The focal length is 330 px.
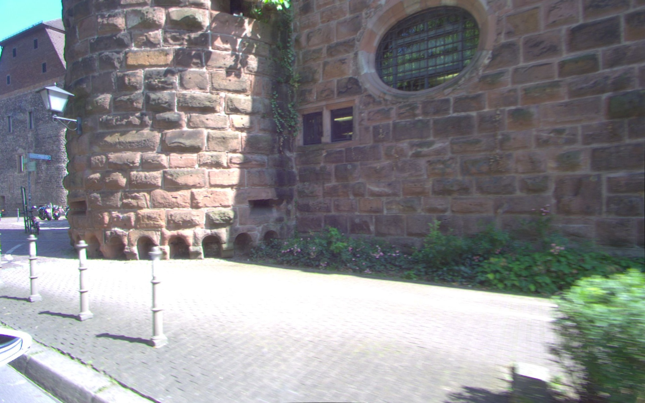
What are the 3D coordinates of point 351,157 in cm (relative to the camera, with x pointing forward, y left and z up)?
(782, -67, 114)

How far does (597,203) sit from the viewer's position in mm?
5524

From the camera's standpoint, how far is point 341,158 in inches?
314

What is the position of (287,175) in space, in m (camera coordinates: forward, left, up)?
(8.44, 0.92, 0.79)

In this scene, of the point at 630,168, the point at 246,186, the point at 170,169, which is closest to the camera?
the point at 630,168

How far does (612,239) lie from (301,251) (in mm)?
5573

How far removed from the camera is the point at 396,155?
7.30m

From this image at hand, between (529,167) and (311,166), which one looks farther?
(311,166)

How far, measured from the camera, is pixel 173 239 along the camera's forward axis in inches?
301

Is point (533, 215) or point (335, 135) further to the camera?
point (335, 135)

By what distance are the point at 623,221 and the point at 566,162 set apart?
1228 millimetres

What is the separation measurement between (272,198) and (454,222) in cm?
424

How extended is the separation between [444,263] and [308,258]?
2.72m

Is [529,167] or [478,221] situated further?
[478,221]

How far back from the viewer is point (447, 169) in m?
6.69

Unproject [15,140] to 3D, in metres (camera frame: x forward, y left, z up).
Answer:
(39.80, 37.10, 7.84)

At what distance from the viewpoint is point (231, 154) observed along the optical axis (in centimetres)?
768

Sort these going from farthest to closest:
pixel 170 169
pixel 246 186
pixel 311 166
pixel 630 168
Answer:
pixel 311 166 > pixel 246 186 > pixel 170 169 > pixel 630 168

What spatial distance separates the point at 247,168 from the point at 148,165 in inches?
83.7

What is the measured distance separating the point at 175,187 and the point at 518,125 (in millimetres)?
7071

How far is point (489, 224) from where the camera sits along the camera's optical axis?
20.8 ft

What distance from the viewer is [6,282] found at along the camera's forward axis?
5.60 metres

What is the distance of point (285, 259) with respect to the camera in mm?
7264
